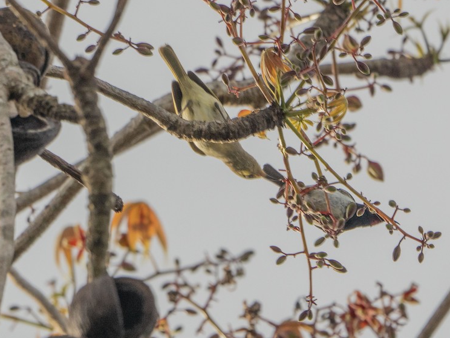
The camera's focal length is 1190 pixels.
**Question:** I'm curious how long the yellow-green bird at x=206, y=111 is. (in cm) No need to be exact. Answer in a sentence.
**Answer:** Based on the photo, the length of the yellow-green bird at x=206, y=111 is estimated at 11 cm.

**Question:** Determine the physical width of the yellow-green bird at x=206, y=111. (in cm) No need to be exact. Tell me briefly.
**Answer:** The yellow-green bird at x=206, y=111 is approximately 3 cm in width.

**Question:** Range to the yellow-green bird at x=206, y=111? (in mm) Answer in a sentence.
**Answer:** Along the camera's viewing axis, the yellow-green bird at x=206, y=111 is 833 mm out.

